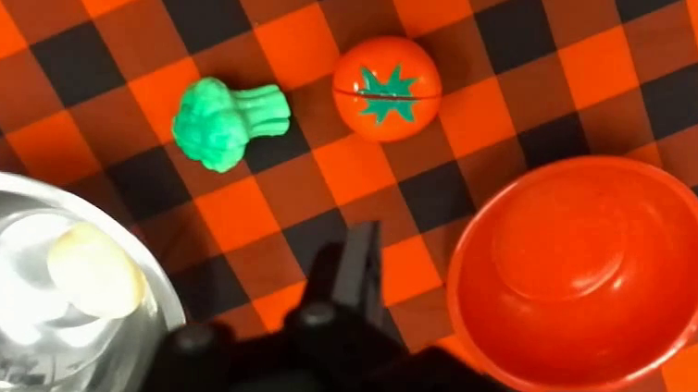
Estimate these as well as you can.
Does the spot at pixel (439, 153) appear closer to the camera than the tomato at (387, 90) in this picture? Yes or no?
no

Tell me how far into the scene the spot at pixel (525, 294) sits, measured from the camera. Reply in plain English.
Roughly 0.449 metres from the viewpoint.

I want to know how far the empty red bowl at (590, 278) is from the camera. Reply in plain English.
About 0.441 metres.

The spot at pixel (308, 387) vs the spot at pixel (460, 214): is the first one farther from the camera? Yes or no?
no

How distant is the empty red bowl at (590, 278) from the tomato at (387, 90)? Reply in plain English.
Roughly 0.197 metres in a straight line.

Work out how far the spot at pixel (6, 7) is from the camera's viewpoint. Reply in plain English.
0.400 metres.

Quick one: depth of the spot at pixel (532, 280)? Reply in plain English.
Roughly 0.445 metres from the viewpoint.

